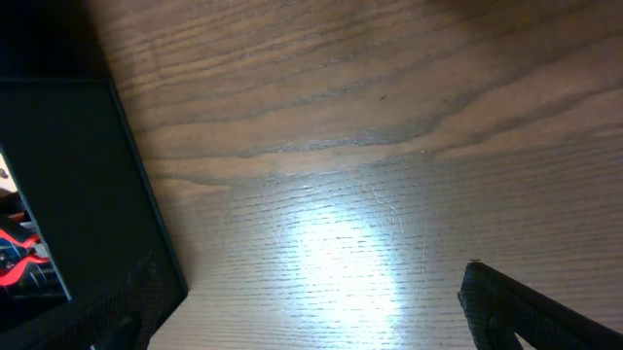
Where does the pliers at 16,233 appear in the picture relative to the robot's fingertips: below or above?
above

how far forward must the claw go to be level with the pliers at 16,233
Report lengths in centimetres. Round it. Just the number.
13

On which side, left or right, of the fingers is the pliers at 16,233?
left

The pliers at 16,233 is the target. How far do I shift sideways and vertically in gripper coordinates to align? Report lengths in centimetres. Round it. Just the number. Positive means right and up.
-22, -7

